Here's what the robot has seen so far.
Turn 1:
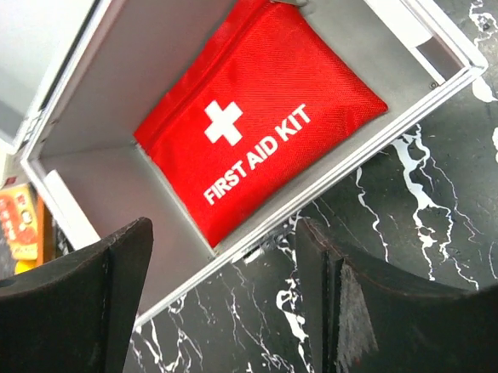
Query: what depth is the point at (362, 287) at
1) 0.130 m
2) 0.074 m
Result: 2) 0.074 m
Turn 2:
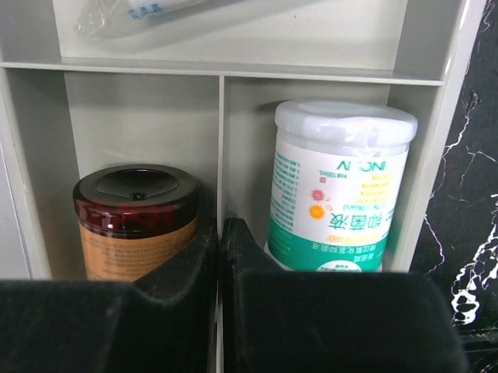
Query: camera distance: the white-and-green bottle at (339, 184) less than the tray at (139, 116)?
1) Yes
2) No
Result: 1) Yes
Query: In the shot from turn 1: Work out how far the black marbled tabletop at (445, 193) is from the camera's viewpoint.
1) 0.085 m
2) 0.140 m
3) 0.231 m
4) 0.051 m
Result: 3) 0.231 m
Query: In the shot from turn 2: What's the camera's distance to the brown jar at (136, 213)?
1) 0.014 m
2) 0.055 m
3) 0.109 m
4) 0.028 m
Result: 3) 0.109 m
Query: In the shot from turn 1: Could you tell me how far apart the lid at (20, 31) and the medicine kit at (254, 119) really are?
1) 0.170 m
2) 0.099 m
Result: 1) 0.170 m
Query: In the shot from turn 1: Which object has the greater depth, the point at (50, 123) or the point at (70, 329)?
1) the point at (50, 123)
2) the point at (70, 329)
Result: 1) the point at (50, 123)
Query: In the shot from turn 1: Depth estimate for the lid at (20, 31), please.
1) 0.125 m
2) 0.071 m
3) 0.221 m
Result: 3) 0.221 m
